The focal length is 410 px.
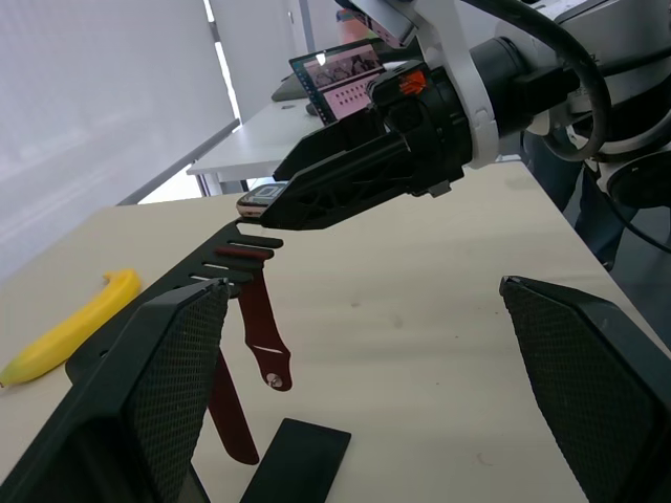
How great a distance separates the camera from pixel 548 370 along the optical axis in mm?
83

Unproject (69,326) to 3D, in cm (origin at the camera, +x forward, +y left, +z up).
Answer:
(44.3, 28.3, -8.0)

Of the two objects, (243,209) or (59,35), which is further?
(59,35)

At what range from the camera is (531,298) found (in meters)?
0.090

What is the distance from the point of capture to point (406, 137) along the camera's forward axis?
0.186 m

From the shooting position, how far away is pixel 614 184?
0.248m

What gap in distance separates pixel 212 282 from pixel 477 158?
15.1cm

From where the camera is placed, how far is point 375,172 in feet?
0.610

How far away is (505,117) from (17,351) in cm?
54.9

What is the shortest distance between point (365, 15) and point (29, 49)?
1.015m

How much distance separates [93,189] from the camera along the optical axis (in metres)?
1.005

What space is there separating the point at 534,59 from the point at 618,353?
179mm

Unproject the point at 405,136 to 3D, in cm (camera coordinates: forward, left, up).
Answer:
(18.6, -3.4, 5.3)

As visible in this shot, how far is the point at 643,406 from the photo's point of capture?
0.190 ft

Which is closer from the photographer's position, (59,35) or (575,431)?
(575,431)

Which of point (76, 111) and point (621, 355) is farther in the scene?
point (76, 111)

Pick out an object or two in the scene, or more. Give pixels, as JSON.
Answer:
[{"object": "straps", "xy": [256, 320]}]

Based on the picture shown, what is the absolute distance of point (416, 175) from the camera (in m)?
0.194
